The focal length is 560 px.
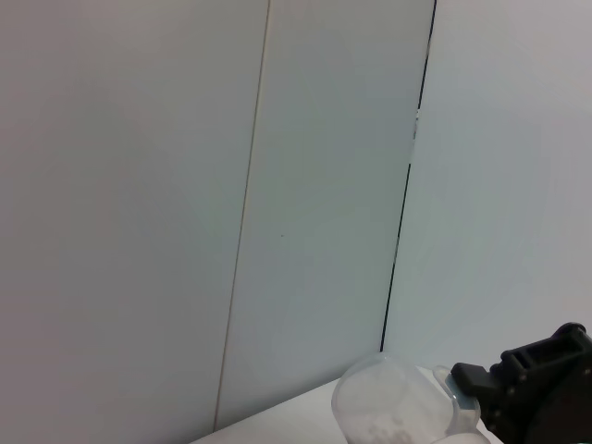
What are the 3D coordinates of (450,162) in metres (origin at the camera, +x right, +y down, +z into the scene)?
(0.253, -0.097, 0.889)

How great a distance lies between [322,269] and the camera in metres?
0.75

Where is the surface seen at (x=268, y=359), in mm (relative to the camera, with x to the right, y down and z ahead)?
(-25, 164, 684)

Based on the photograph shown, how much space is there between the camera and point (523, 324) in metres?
0.84

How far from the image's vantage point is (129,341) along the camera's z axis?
503 millimetres

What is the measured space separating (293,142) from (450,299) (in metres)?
0.41

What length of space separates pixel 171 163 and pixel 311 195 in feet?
0.78

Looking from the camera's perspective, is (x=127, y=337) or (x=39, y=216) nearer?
(x=39, y=216)

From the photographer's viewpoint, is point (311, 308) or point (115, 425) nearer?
point (115, 425)

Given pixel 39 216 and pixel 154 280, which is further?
pixel 154 280

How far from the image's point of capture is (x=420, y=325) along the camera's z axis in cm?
92.1

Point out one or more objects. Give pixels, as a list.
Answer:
- cup (399, 408)

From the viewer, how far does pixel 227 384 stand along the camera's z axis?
62.7 cm

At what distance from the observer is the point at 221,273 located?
0.59 meters

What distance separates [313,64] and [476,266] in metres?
0.42

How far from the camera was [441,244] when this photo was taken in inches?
35.39

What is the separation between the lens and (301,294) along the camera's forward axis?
0.72m

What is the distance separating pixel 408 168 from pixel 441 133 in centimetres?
7.5
